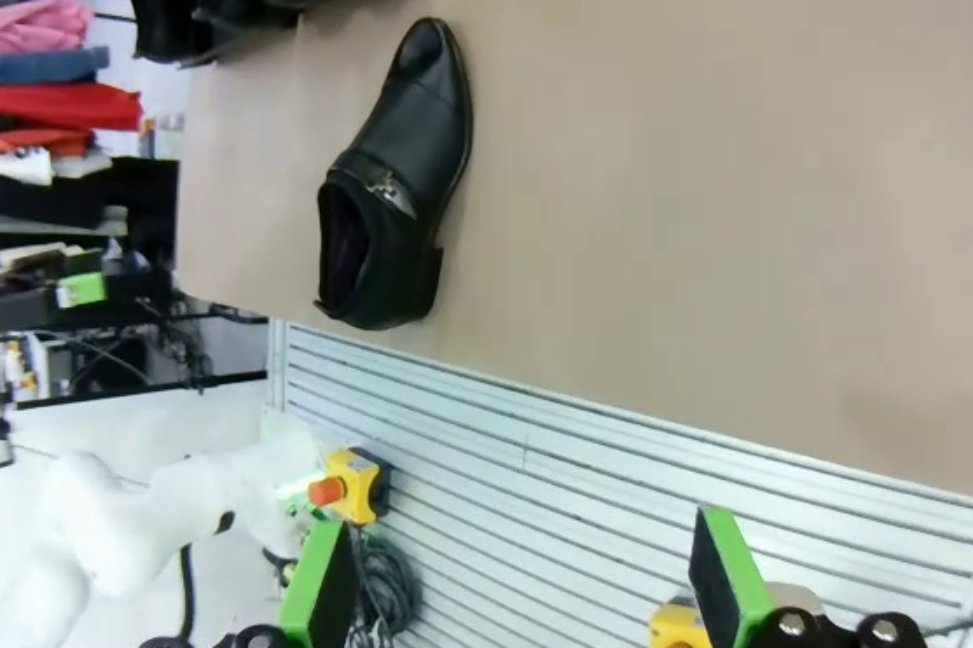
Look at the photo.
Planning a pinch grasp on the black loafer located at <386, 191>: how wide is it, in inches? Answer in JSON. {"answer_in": 3.9}
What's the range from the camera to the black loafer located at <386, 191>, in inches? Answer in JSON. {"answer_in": 18.9}
